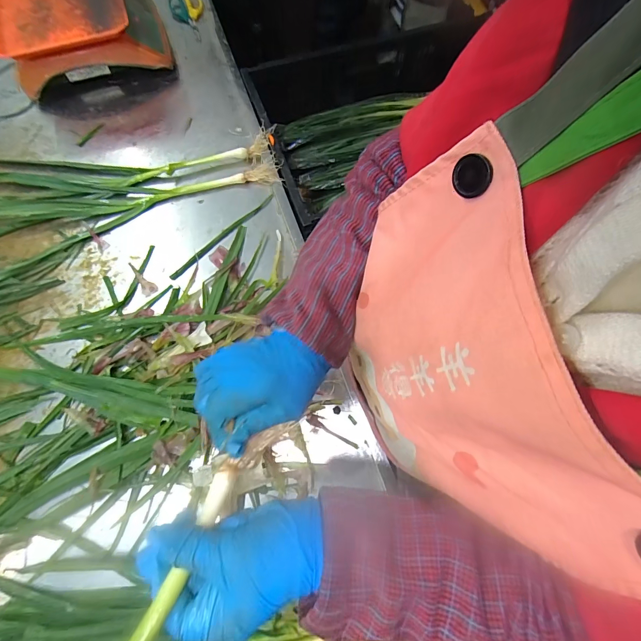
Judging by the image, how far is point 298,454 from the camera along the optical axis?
52.9cm

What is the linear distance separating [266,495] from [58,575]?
273 millimetres

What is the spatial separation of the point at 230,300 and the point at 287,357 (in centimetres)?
29.7

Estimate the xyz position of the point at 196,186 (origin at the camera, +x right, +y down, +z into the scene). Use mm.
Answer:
(-227, -250, 638)

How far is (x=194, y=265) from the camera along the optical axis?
1.969ft

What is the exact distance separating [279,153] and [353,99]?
1.304 feet

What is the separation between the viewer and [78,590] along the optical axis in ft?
1.607

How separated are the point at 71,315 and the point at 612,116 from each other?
2.291 ft

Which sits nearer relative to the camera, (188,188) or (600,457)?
(600,457)

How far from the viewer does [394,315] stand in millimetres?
258

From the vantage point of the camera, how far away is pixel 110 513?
513 mm

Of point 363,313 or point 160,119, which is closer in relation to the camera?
point 363,313

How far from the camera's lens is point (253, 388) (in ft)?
0.999

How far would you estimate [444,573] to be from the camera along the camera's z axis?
0.273 meters

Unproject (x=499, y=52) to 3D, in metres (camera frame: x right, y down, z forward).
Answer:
(0.096, -0.143, 0.175)

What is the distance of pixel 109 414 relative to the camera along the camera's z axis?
0.516 meters

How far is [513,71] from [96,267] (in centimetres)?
65.1

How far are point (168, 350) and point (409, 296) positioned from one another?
415 mm

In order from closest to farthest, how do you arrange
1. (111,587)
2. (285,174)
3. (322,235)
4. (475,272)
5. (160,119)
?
(475,272) → (322,235) → (111,587) → (285,174) → (160,119)

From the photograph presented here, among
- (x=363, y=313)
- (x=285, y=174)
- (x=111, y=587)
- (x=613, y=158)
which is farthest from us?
(x=285, y=174)

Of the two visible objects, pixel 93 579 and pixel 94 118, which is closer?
pixel 93 579

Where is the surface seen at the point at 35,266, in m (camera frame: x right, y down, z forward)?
(-0.482, -0.096, 0.610)

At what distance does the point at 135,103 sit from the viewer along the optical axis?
2.398 ft
